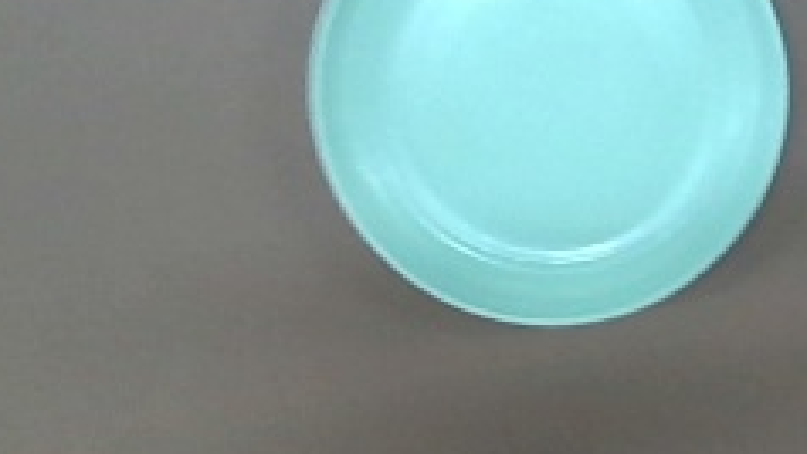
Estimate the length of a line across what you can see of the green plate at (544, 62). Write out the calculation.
True size ~ 19.8 cm
Edge pixels: (310, 89), (784, 89)
Apparent size = 784 - 310 = 474 px
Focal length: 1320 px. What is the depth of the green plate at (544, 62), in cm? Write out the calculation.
Depth = focal length * true size / apparent size = 1320 * 19.8 / 474 = 55.1 cm
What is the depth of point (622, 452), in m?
0.597
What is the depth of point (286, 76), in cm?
57.3
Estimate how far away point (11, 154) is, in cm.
58.2
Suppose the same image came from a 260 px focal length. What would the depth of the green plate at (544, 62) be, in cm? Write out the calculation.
Depth = focal length * true size / apparent size = 260 * 19.8 / 474 = 10.9 cm
